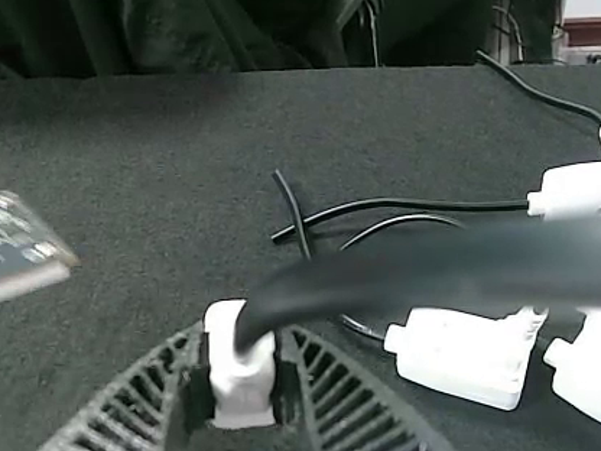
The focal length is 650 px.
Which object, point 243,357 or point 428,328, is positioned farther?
point 428,328

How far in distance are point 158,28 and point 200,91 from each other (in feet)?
0.155

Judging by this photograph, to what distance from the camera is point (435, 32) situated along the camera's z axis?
828 mm

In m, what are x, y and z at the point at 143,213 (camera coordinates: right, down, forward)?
(-0.088, -0.007, 0.366)

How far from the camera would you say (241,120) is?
16.07 inches

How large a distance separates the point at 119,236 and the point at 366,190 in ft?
0.446

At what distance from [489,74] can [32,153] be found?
291 millimetres

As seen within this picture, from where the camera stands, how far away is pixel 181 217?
358 mm

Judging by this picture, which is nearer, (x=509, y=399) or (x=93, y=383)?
(x=509, y=399)

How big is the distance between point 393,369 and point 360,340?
20mm

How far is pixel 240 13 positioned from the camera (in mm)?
464

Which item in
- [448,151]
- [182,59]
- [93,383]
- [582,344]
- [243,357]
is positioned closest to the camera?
[243,357]

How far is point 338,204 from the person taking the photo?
33.7cm

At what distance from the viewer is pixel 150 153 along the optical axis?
404 millimetres

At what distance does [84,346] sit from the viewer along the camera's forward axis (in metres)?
0.306

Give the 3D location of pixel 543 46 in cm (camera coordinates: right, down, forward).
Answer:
(39.6, -29.0, 109.8)

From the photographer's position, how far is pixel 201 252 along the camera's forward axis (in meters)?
0.335
